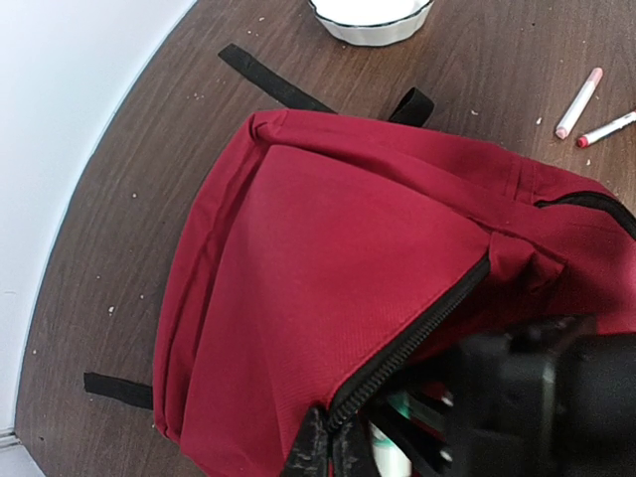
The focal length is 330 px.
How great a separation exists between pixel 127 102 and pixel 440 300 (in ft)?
1.597

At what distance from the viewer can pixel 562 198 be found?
15.3cm

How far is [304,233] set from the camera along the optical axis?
154 millimetres

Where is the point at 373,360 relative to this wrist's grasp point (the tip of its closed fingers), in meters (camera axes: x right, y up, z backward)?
(0.013, 0.019, -0.003)

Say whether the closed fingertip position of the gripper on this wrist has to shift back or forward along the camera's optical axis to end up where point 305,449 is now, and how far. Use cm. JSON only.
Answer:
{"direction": "back", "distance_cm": 2.4}

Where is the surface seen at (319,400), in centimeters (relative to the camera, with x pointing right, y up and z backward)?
(-0.2, -4.5, -9.1)

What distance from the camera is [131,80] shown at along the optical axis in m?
0.403

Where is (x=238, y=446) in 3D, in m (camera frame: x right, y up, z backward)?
(-0.051, -0.116, -0.168)

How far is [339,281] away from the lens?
131mm

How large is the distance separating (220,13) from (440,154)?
41.4 cm

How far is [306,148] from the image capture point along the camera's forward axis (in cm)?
20.8

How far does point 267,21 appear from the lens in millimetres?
363

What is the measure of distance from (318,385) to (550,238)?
13.1 centimetres

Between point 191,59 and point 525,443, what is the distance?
497mm

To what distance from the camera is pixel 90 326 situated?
33.6cm

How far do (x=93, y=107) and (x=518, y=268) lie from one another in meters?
0.535

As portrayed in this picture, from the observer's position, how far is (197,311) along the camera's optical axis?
227 mm

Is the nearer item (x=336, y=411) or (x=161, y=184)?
(x=336, y=411)

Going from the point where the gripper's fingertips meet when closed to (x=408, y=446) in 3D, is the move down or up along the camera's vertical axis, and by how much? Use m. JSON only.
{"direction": "down", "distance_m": 0.023}

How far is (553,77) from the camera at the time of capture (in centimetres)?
27.1

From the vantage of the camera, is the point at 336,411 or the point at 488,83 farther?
the point at 488,83

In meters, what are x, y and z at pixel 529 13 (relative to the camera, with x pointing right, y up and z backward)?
(0.249, 0.289, -0.289)

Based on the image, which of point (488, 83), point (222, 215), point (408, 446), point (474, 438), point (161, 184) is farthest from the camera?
point (161, 184)

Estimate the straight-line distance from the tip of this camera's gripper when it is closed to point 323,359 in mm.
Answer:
20

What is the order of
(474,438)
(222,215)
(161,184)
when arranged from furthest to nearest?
(161,184) → (222,215) → (474,438)

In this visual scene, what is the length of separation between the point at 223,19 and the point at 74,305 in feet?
1.448

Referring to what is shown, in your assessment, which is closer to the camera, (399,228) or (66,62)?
(399,228)
